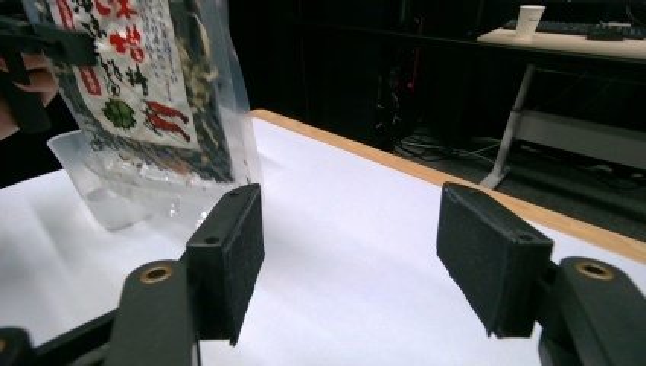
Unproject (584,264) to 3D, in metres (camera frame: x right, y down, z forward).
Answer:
(0.051, 0.016, 0.064)

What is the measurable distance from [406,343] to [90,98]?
334 mm

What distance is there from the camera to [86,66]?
23.9cm

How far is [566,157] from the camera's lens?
188.7 centimetres

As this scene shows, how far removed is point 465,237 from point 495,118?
2228 millimetres

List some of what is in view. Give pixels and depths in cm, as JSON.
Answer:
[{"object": "bag", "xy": [143, 98], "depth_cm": 23.9}]

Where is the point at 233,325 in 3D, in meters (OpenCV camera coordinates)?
(-0.019, 0.031, 0.072)

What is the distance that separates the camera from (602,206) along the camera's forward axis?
1571 millimetres

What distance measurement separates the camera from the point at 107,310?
32.2cm

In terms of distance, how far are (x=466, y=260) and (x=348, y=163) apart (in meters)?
0.48

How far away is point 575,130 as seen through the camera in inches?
58.41

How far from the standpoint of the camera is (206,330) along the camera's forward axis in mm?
71

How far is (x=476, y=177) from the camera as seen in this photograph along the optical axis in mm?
1797

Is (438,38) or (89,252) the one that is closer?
(89,252)

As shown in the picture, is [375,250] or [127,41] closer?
[127,41]

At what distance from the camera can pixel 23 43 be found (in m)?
0.23

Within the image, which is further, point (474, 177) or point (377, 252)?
point (474, 177)

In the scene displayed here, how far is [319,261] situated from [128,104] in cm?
24.2
